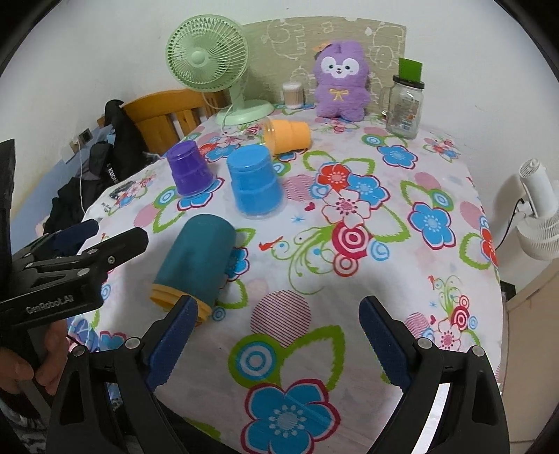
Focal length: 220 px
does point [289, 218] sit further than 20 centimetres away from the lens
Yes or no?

Yes

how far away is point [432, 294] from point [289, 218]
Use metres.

Best guess: 0.200 metres.

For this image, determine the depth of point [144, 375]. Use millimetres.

It's roughly 55 millimetres from the lens.

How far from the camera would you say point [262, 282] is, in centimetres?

About 22.7 centimetres from the camera.

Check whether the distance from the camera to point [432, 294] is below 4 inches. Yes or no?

No

